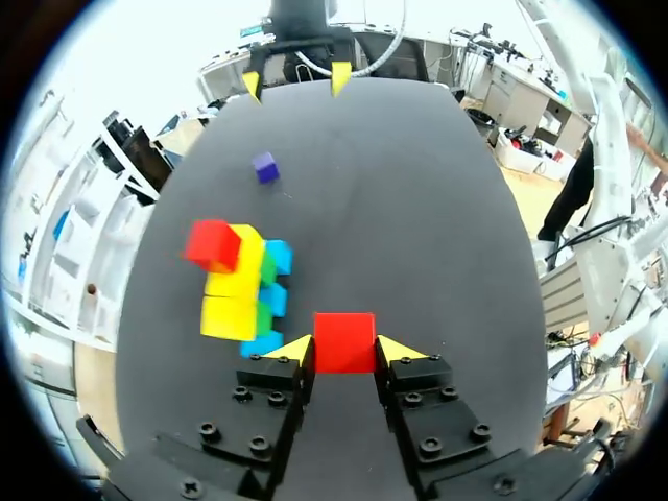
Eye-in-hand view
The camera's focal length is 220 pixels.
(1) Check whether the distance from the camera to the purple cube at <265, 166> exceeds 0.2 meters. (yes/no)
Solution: Yes.
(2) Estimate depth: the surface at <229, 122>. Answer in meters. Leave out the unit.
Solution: 0.436
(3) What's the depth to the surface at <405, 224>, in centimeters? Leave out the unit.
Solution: 26.2
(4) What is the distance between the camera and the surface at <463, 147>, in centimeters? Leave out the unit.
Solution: 32.4
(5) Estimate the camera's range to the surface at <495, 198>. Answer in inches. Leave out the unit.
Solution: 10.7
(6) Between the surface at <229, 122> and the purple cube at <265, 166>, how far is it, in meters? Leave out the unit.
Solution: 0.319
